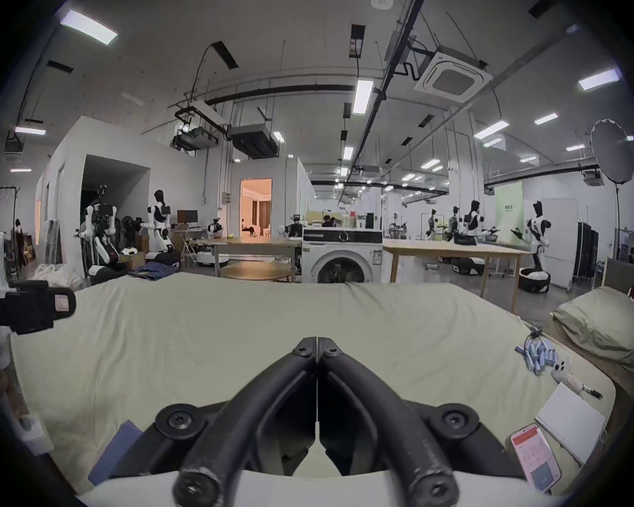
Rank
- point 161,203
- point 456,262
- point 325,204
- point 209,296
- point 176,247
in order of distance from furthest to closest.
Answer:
point 325,204 → point 176,247 → point 456,262 → point 161,203 → point 209,296

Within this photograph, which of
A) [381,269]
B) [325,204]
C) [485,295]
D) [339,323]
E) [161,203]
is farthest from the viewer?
[325,204]

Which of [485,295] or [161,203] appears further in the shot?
[161,203]

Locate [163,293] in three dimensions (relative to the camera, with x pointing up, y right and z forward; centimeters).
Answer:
(-18.0, -68.4, 70.2)

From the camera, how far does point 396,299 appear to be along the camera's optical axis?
0.776 m

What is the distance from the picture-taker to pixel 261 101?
5307 mm

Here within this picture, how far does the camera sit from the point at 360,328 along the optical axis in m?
0.553

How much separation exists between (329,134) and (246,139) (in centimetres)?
447.7

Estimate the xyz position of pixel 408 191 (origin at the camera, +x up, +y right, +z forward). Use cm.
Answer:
(254.9, 376.4, 736.7)

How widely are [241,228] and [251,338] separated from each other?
6729 mm

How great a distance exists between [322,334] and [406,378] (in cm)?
25.4

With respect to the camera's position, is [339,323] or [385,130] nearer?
[339,323]

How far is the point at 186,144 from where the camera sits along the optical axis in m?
4.536

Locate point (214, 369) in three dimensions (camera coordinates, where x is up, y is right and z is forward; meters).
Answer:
(-0.248, -0.218, 0.341)

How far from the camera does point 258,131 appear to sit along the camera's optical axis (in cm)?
445.2

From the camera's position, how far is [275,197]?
20.440 ft

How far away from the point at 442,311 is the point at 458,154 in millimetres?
6874

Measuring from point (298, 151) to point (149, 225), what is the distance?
704.6 cm

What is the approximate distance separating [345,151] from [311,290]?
694.9 cm

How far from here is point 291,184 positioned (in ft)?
20.326

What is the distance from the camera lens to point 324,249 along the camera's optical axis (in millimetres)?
1402

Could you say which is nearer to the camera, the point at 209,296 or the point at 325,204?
the point at 209,296

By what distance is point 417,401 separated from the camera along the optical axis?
26.5cm
